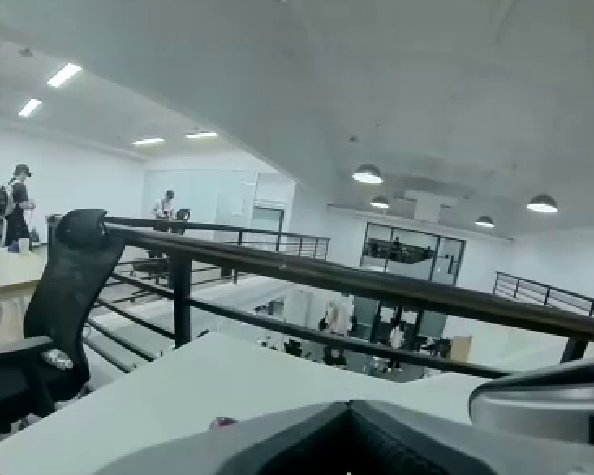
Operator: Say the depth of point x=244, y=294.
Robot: 3.95 m
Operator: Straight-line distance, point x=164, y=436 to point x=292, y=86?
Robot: 4.39 m
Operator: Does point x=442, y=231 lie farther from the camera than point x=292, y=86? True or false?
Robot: true
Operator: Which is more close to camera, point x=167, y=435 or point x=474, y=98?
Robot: point x=167, y=435
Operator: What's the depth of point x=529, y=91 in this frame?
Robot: 2.36 m
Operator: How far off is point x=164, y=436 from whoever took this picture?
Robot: 0.30 m
